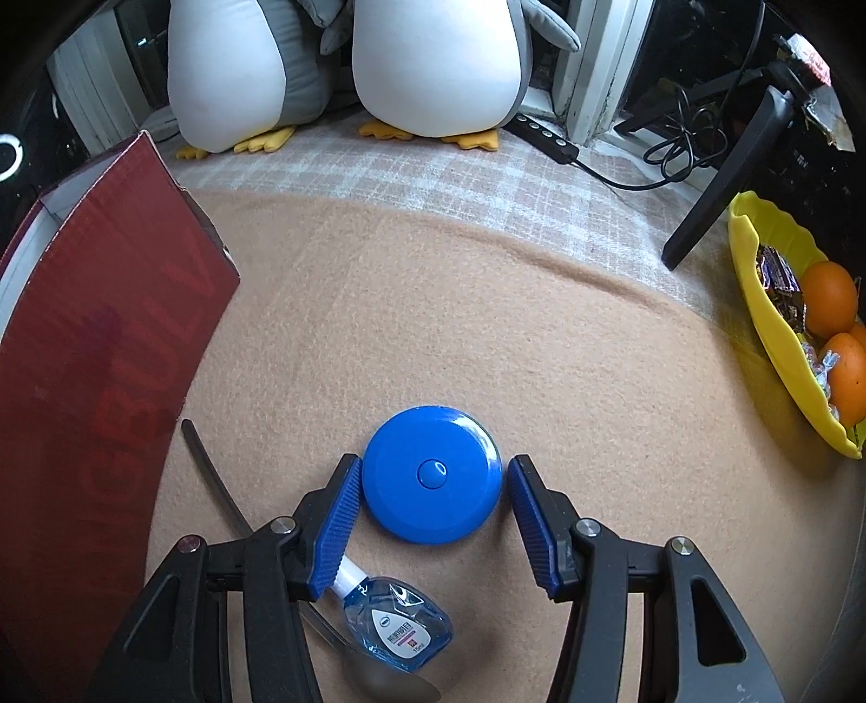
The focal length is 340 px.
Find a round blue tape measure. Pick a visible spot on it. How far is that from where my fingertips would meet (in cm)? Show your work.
Where the fingertips would meet: at (437, 468), depth ≈ 12.9 cm
Round blue tape measure: at (431, 469), depth ≈ 11.1 cm
Forward = object depth − fingertip depth = 11.1 − 12.9 = -1.8 cm
Right of the fingertips ≈ -0.2 cm
Down from the fingertips ≈ -0.5 cm
Total distance = √(forward² + right² + down²) = √((-1.8)² + (-0.2)² + (-0.5)²) = 1.9 cm
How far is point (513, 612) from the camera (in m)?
0.104
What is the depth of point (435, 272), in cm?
15.6
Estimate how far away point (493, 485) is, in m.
0.110
